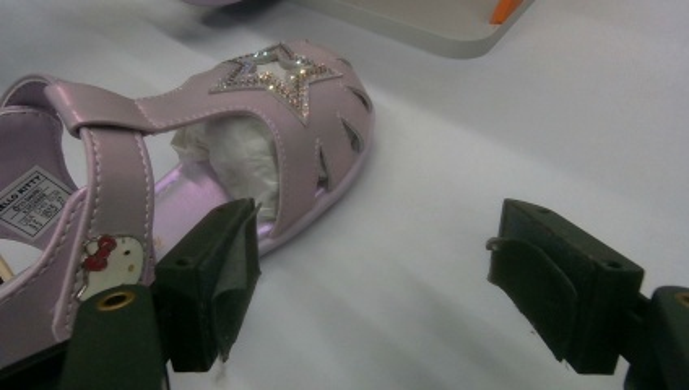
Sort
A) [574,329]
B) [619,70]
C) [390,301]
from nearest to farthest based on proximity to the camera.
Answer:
[574,329] < [390,301] < [619,70]

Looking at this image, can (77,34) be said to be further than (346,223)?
Yes

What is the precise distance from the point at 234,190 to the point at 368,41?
0.499 feet

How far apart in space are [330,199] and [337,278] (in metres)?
0.031

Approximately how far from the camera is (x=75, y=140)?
0.590 feet

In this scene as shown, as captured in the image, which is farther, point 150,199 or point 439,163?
point 439,163

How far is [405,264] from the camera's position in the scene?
13.7 centimetres

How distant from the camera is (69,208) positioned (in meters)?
0.079

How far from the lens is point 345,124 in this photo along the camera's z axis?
0.138 m

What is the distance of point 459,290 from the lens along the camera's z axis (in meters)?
0.130

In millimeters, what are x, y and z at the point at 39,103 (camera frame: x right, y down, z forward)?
(-90, -27, 103)

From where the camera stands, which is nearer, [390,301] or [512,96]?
[390,301]

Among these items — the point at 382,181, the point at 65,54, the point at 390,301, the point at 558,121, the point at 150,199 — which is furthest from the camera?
the point at 65,54

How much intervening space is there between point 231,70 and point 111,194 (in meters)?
0.062

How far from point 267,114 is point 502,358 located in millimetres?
112

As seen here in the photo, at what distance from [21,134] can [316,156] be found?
8.9 cm

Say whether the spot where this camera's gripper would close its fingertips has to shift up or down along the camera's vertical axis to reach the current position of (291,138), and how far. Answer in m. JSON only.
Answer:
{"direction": "up", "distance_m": 0.026}

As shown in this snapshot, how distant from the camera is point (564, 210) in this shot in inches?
5.90

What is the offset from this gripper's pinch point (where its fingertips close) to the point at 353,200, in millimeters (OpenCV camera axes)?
(-5, -4, 43)

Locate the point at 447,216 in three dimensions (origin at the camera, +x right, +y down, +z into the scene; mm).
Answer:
(44, 9, 149)

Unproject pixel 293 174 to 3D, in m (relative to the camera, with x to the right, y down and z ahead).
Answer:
(-0.017, -0.007, 0.122)

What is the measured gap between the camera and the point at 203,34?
24.2 centimetres

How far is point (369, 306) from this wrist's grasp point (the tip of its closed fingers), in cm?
3.7

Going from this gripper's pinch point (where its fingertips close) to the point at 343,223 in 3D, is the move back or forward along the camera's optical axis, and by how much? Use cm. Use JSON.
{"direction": "forward", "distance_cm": 3.6}

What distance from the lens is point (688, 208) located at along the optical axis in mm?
149

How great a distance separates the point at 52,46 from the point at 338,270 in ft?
0.836

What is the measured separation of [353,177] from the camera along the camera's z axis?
146 mm
